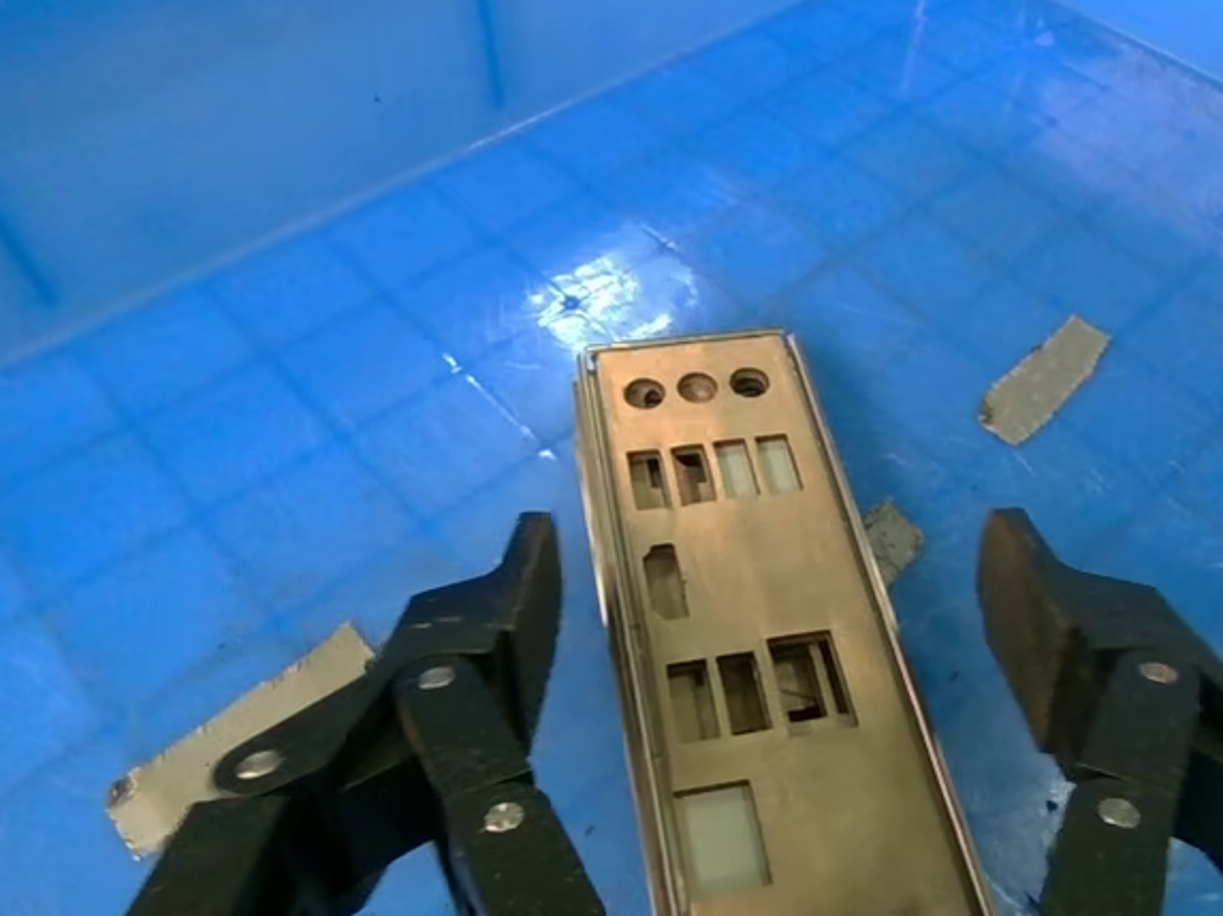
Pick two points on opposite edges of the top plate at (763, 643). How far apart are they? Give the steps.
True size ~ 4.8 cm
Edges: (620, 677), (896, 629)
Apparent size = sqrt((896 - 620)**2 + (677 - 629)**2) = 280 px
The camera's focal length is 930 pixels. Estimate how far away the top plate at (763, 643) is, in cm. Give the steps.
Depth = focal length * true size / apparent size = 930 * 4.8 / 280 = 15.9 cm
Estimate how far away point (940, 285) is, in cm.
22.7
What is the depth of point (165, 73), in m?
0.18
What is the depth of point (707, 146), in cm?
25.0
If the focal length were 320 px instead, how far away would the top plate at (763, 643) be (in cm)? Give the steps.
Depth = focal length * true size / apparent size = 320 * 4.8 / 280 = 5.5 cm
